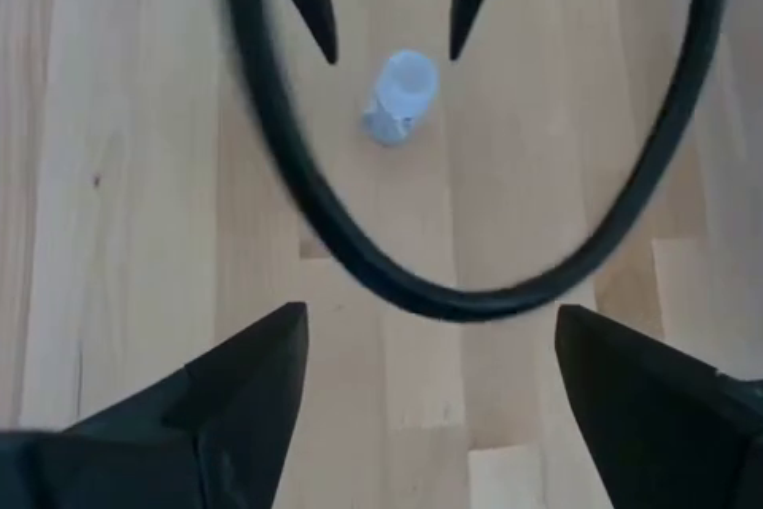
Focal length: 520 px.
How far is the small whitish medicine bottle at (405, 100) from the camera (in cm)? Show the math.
Physical size ≈ 3.1 cm
Edge pixels: (375, 85), (426, 111)
Size in the image = sqrt((426 - 375)^2 + (111 - 85)^2) = 57 px
Depth = focal length * physical size / size in the image = 520 * 3.1 / 57 = 28.3 cm
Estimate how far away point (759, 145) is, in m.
0.380
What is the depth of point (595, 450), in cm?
9.6
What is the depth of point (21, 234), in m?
0.279
